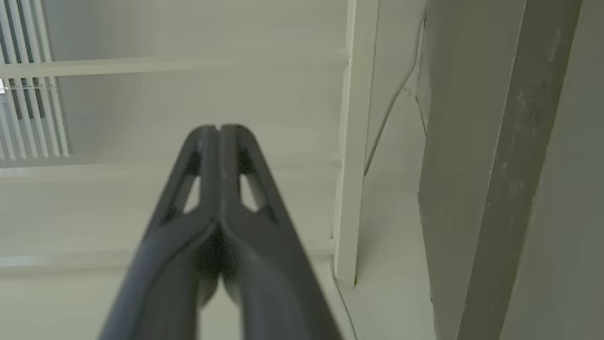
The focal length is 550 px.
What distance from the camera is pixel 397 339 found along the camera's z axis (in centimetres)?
111.0

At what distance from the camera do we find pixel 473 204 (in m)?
0.933

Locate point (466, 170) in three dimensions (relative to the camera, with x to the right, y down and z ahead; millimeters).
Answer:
(261, -3, 945)

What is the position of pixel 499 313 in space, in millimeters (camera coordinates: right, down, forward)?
(322, 234, 1013)

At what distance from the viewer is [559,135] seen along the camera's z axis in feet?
2.683

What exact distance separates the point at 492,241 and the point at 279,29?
52.3 centimetres

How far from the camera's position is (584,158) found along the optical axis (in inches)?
30.48

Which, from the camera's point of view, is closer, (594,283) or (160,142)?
(594,283)

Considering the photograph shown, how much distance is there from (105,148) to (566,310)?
2.799ft

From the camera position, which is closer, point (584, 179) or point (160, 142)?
point (584, 179)

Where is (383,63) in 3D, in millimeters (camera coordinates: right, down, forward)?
(157, -208, 1086)

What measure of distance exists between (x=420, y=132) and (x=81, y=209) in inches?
27.55

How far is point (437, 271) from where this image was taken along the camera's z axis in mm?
1101

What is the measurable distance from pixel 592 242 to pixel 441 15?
42.6cm

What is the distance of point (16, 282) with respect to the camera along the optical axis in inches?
40.28

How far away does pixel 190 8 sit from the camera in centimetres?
101.0

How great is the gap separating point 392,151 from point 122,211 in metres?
0.557

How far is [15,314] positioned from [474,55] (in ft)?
3.070

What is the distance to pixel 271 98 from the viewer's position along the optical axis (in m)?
1.131

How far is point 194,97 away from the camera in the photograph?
43.33 inches
